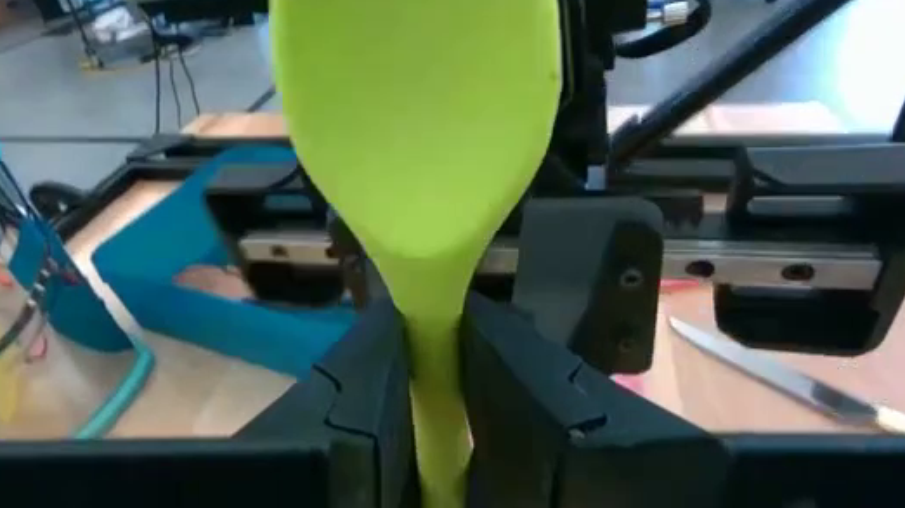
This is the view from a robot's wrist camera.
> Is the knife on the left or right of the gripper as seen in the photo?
right
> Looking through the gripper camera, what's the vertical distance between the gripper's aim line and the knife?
down: 13.4 cm
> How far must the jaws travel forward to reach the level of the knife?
13.9 cm
